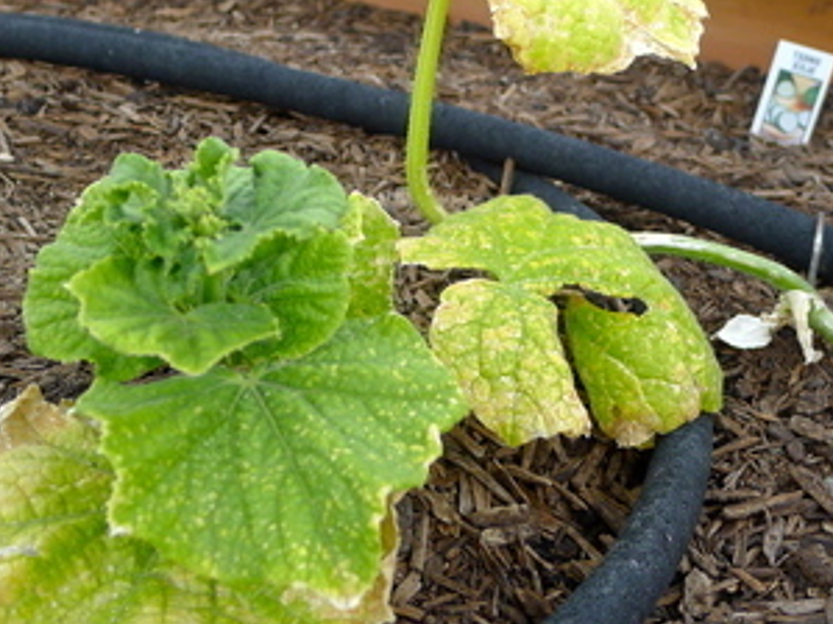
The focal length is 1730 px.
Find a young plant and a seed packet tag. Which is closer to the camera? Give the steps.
Young plant: pixel (285, 394), depth ≈ 55.7 cm
Seed packet tag: pixel (792, 93), depth ≈ 89.4 cm
Depths: 55.7 < 89.4
Closer to the camera: young plant
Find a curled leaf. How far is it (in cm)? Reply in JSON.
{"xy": [98, 619], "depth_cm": 54.1}
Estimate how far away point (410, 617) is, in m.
0.60
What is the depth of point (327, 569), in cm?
51.4
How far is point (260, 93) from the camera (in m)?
0.86
